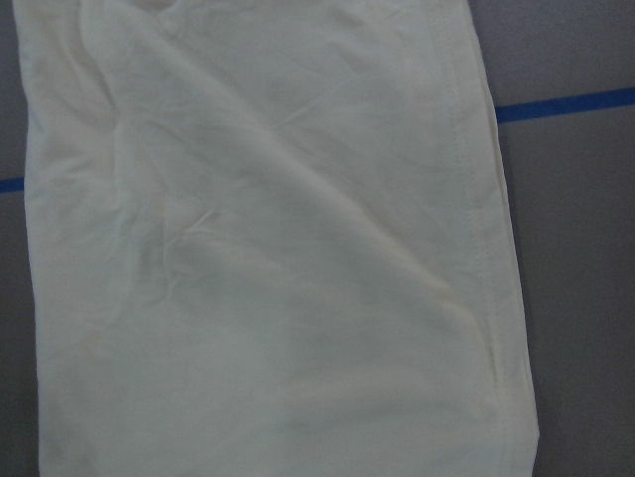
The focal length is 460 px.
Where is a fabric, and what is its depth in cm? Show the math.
Pixel: (276, 288)
Endpoints: (29, 238), (511, 238)
Apparent span = 511 - 29 = 482 px
Actual span: about 31.0 cm
Depth = focal length * actual span / apparent span = 460 * 31.0 / 482 = 29.6 cm
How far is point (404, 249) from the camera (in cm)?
27.4
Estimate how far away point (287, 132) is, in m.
0.293
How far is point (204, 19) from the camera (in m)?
0.316
